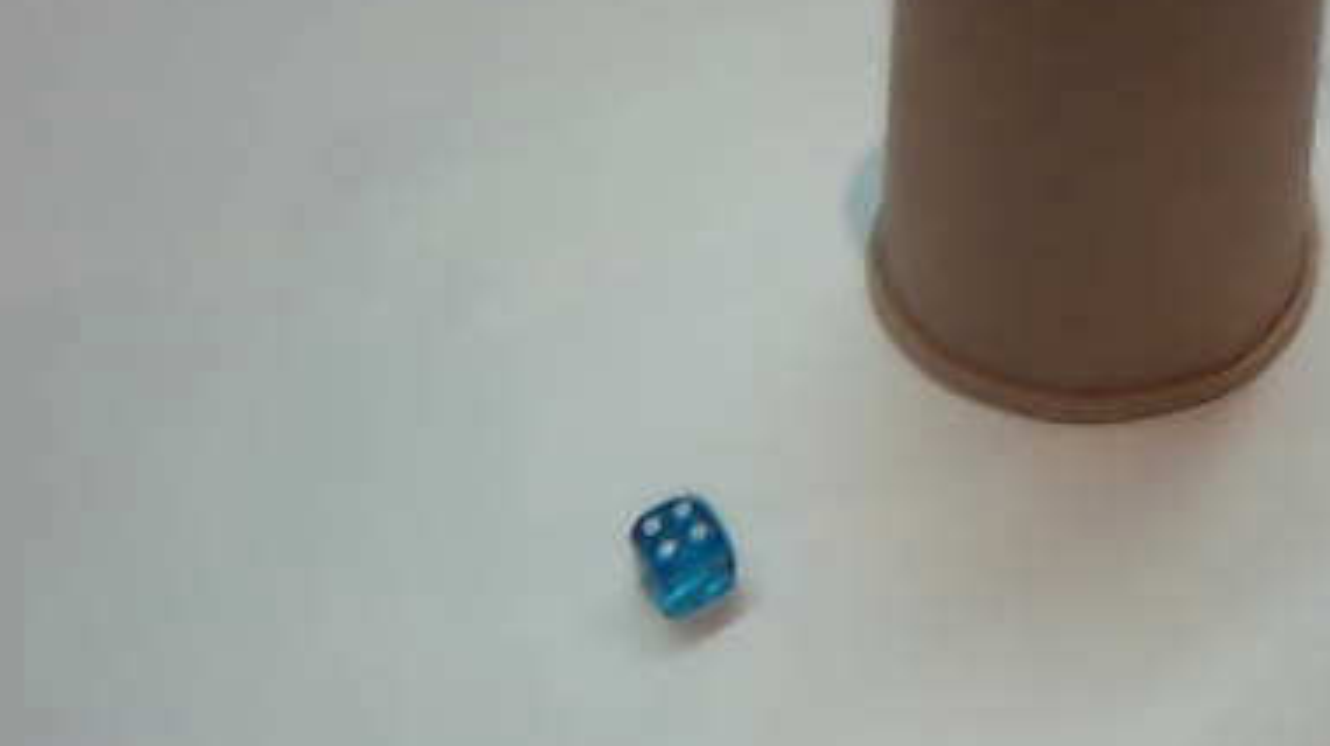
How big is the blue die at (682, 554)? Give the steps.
Actual span ≈ 1.6 cm
Edges: (658, 505), (708, 605)
Span in pixels = √((708 - 658)² + (605 - 505)²) = 112 px
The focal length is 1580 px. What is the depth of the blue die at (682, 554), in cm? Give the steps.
Depth = focal length × actual span / span in pixels = 1580 × 1.6 / 112 = 22.6 cm
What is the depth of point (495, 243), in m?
0.28
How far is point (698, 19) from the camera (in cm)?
31.6
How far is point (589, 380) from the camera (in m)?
0.26
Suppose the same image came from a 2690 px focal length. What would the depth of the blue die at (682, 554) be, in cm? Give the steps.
Depth = focal length × actual span / span in pixels = 2690 × 1.6 / 112 = 38.4 cm
